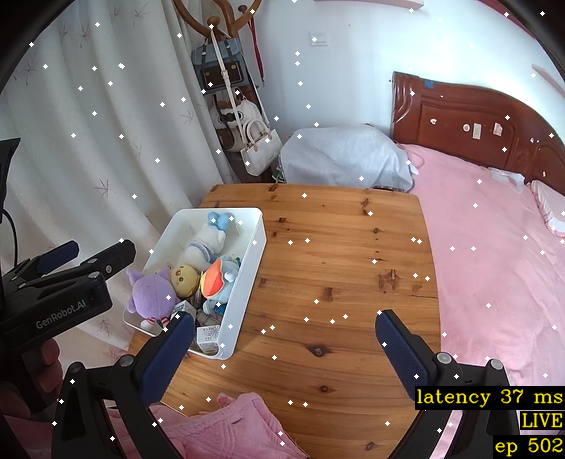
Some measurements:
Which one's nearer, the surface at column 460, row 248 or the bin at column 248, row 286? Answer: The bin at column 248, row 286
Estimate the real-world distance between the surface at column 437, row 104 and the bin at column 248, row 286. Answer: Approx. 1101 millimetres
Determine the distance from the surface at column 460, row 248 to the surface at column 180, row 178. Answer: Approx. 905 millimetres
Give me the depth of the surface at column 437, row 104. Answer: Approx. 656 millimetres
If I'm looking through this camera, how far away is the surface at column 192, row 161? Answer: Approx. 620 millimetres
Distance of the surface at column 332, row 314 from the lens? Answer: Approx. 381 millimetres
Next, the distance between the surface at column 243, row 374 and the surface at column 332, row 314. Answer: Approx. 195 millimetres
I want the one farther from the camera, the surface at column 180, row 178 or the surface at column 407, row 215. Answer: The surface at column 180, row 178
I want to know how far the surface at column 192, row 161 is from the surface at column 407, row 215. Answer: Approx. 657 millimetres
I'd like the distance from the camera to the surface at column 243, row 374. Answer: Approx. 334 millimetres
